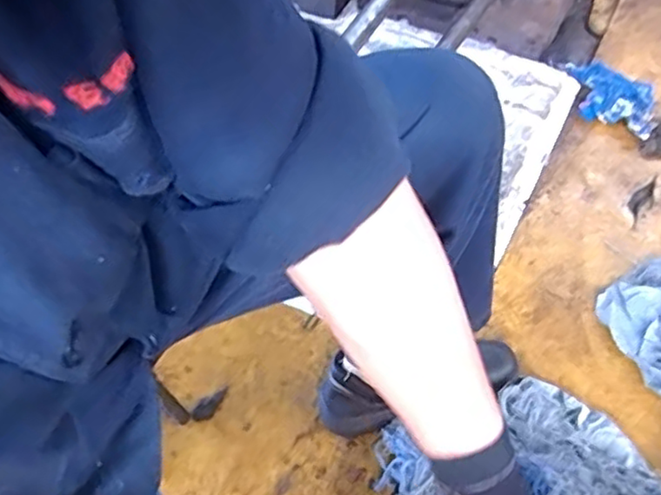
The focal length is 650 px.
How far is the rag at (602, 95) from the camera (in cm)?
124.4
